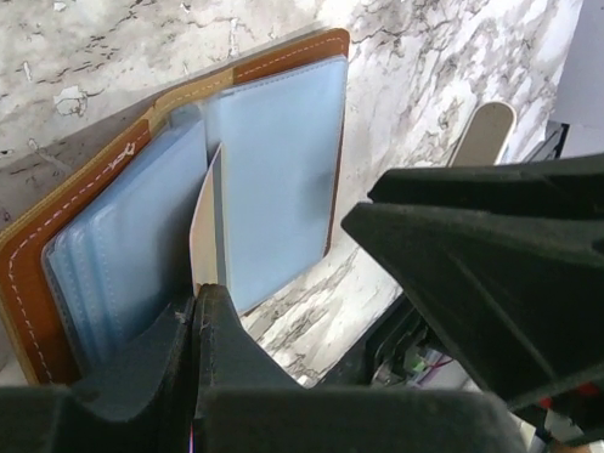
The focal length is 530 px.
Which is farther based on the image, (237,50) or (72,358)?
(237,50)

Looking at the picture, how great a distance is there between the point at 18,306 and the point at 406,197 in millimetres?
142

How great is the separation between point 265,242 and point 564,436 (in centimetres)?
11.2

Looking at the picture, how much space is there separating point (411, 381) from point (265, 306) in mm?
269

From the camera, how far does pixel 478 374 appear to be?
186mm

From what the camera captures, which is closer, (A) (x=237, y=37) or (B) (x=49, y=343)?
(B) (x=49, y=343)

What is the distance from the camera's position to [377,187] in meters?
0.204

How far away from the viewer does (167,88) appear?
0.144 meters

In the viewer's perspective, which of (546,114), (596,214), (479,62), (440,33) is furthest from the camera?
(546,114)

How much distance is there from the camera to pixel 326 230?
0.761 feet

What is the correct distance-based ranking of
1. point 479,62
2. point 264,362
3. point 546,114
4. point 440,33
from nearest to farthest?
point 264,362 → point 440,33 → point 479,62 → point 546,114

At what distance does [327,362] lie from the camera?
320 mm

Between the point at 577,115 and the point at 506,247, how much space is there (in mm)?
522

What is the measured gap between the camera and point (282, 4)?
17.2 cm

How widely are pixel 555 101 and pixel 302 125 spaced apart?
0.516 meters

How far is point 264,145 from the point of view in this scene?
0.176 metres

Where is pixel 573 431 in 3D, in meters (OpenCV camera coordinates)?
(0.079, 0.061, 0.168)

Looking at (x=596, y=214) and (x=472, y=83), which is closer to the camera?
(x=596, y=214)

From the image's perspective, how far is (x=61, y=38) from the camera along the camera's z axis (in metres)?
0.112

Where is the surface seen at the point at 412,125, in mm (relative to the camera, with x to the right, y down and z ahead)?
(59, -55, 297)

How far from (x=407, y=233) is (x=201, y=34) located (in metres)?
0.092

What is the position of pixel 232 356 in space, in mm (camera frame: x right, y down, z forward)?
(-12, 22, 90)

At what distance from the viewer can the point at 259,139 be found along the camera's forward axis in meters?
0.174
